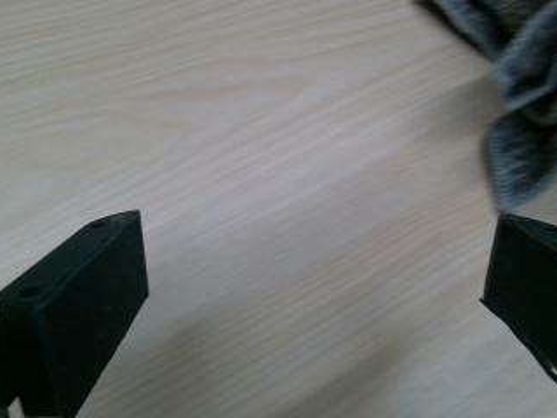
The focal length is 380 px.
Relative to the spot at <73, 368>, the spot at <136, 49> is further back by 10 centimetres.
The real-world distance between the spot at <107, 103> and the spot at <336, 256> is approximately 11 centimetres.
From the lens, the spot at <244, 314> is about 12 centimetres away.
